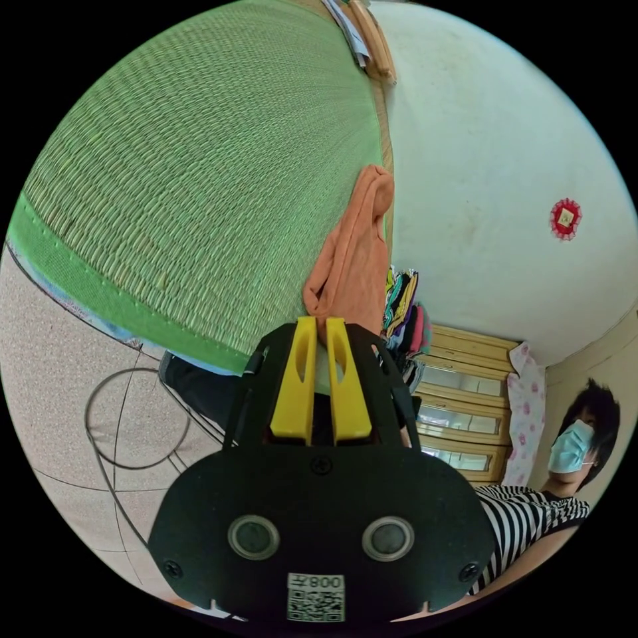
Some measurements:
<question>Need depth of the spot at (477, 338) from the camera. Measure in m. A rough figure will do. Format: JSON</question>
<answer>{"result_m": 2.09}</answer>
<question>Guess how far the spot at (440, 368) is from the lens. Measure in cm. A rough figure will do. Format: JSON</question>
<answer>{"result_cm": 204}</answer>
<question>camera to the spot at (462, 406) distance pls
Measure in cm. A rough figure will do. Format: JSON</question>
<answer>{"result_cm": 179}</answer>
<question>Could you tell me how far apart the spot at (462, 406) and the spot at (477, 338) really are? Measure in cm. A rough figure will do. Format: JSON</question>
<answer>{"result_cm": 97}</answer>
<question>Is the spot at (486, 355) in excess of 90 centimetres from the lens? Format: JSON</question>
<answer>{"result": true}</answer>
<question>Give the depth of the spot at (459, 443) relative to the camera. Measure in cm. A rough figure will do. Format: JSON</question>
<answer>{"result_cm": 160}</answer>
